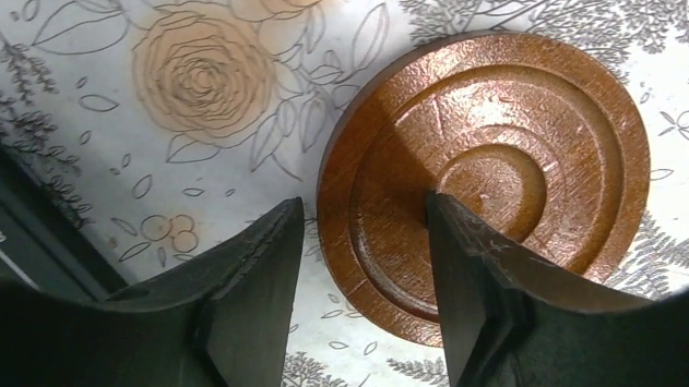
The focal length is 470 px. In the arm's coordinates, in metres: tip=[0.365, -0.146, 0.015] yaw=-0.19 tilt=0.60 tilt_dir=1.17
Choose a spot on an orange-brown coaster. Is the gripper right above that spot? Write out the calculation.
Orange-brown coaster: pixel (496, 121)
Where the gripper would land: (364, 204)
Gap right in the image ≈ 0.039 m
Gap up in the image ≈ 0.028 m
Image right, in the arm's axes = (cos(yaw), sin(yaw)) = (cos(-0.19), sin(-0.19)) = (0.982, -0.189)
Image up, in the arm's axes = (-sin(yaw), cos(yaw)) = (0.189, 0.982)
Move = gap right * image right + gap up * image up = 0.039 * (0.982, -0.189) + 0.028 * (0.189, 0.982) = (0.044, 0.020) m
New position = tip + move = (0.365, -0.146) + (0.044, 0.020) = (0.409, -0.126) m
Distance to move = sqrt(0.044^2 + 0.020^2) = 0.048 m
Lined up (within 0.02 m)? 0.048 >= 0.02, so no
